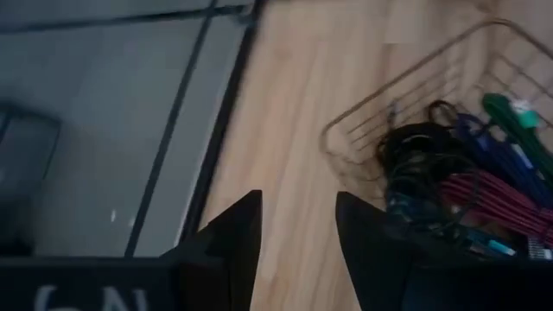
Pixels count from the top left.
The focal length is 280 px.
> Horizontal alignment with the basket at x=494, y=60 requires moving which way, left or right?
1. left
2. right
2.
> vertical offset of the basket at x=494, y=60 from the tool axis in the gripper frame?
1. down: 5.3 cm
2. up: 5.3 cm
2.
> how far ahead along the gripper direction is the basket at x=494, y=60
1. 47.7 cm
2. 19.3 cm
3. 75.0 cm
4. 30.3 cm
4.
